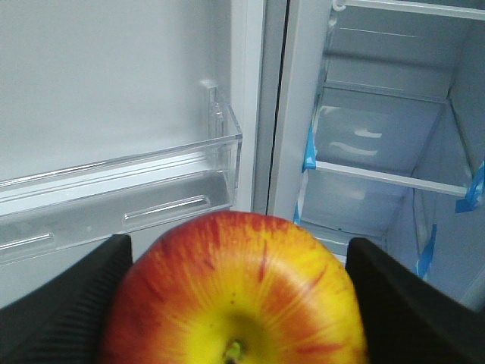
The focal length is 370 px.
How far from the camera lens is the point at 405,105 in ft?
2.980

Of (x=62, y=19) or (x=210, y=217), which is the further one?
(x=62, y=19)

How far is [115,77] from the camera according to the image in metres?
0.323

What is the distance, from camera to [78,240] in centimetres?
31.9

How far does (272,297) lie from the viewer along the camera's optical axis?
0.300 ft

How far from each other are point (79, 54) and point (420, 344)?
30.7 centimetres

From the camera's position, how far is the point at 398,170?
1028 mm

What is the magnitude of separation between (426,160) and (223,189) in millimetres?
741

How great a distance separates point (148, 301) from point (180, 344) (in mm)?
12

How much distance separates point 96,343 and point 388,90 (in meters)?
0.926

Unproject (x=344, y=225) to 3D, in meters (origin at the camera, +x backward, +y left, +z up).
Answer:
(-1.210, -0.327, -0.180)

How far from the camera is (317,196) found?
116.8cm

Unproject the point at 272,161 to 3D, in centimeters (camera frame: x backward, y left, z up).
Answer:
(-46.8, -3.7, 1.2)

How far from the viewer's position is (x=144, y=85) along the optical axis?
0.336 metres

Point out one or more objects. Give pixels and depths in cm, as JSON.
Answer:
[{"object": "door", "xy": [114, 98], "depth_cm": 33.3}, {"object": "open fridge", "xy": [379, 138], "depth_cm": 98.1}]

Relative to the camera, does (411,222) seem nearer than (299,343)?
No

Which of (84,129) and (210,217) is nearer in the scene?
(210,217)

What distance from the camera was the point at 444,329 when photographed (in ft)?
0.232
